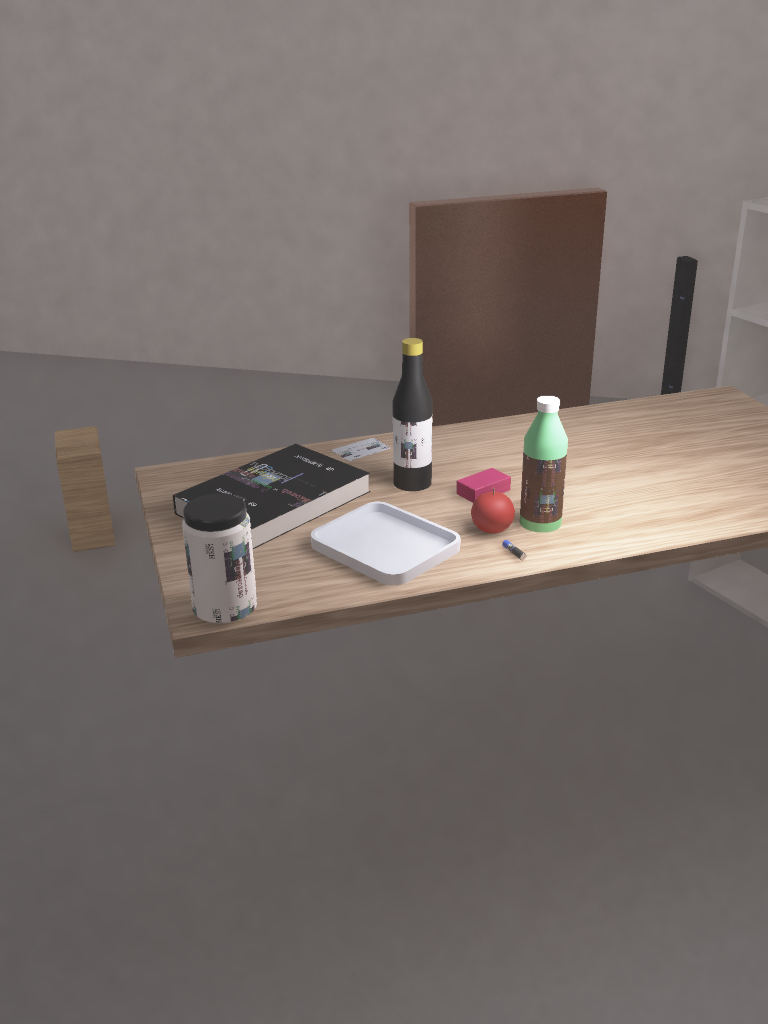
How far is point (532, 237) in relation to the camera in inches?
123.70

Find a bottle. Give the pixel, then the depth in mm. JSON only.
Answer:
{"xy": [544, 469], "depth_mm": 1409}

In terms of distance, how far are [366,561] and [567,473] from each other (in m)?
0.416

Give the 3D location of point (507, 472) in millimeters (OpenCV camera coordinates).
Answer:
(197, -63, 1631)

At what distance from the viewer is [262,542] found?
1.437m

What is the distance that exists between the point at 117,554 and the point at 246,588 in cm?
178.8

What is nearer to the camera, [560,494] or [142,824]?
[560,494]

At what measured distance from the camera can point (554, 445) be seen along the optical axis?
4.573 ft

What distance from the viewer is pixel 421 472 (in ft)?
5.133

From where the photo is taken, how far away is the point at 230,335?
423.5cm

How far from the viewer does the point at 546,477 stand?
4.639 feet

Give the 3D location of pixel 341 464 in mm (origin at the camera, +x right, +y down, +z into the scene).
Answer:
(-66, -74, 1591)

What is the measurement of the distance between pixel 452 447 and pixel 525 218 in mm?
1625

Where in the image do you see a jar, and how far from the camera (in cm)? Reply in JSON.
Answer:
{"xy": [219, 558], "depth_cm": 121.3}

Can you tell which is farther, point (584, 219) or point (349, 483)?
point (584, 219)

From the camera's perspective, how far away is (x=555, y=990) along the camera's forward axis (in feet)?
5.455

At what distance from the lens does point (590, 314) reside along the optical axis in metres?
3.323

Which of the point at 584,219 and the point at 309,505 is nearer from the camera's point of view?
the point at 309,505

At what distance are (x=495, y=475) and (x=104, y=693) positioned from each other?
48.89 inches
